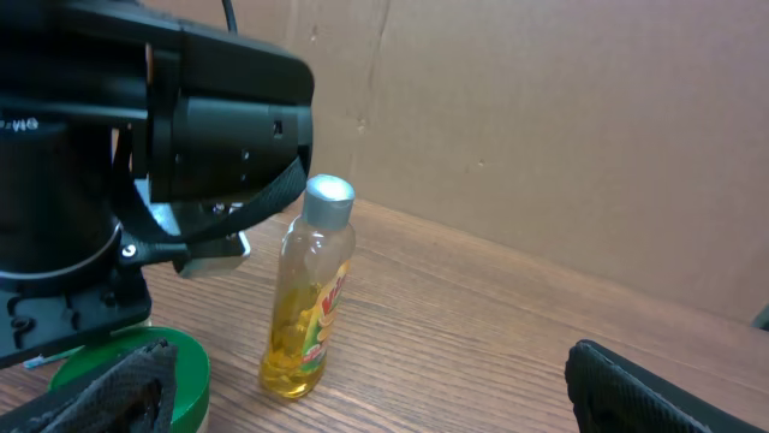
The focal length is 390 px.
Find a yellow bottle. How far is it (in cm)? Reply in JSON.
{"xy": [319, 241], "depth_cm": 24.0}
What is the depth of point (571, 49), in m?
0.511
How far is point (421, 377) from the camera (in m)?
0.338
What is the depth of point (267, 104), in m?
0.150
